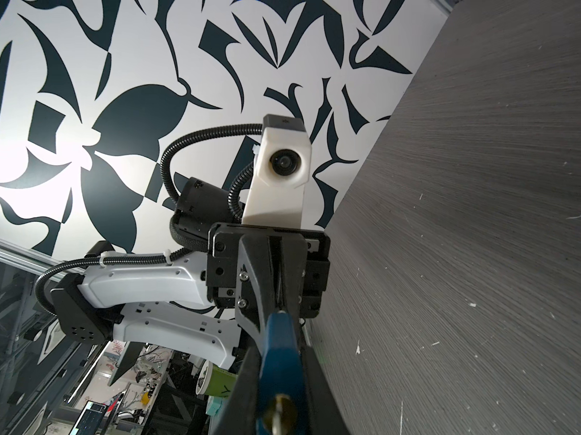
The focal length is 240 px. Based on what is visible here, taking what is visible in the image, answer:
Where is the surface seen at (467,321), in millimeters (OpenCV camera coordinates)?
(185, 103, 262)

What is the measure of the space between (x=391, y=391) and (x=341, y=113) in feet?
1.873

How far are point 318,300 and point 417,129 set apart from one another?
16.35 inches

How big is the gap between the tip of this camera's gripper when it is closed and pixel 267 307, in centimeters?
4.1

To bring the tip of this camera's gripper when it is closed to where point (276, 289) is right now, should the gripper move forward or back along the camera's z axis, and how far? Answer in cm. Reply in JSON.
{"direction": "forward", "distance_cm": 6.4}

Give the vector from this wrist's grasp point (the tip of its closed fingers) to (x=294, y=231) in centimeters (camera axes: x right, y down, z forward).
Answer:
(0.8, -4.1, 10.4)

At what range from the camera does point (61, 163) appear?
0.576m

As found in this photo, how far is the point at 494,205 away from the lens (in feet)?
0.953

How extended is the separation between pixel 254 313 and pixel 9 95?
2.496 ft

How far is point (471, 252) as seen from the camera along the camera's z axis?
0.289 metres

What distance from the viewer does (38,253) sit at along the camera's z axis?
63.7 centimetres

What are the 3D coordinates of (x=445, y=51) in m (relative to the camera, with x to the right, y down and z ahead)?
(0.309, -0.311, 0.506)

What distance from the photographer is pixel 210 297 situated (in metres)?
0.200

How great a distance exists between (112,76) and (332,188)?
0.591 metres

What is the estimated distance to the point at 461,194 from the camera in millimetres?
334

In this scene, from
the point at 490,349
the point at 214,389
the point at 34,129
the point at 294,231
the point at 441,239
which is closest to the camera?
the point at 294,231

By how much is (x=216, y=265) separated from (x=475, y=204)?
31.5 centimetres

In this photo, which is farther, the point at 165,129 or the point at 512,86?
the point at 165,129

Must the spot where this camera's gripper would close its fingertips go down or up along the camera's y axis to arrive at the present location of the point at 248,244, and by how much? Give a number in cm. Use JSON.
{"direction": "up", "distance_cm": 3.4}

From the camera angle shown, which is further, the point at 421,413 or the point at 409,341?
the point at 409,341

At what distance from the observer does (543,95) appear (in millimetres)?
295

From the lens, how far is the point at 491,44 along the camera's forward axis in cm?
40.0

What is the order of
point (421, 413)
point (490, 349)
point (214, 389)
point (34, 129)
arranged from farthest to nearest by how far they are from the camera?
point (214, 389), point (34, 129), point (421, 413), point (490, 349)

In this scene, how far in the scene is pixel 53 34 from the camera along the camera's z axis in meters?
0.499

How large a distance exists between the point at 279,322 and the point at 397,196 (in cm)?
41.9

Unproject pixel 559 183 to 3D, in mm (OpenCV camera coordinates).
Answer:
(256, -30, 245)

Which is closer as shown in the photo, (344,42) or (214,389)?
(344,42)
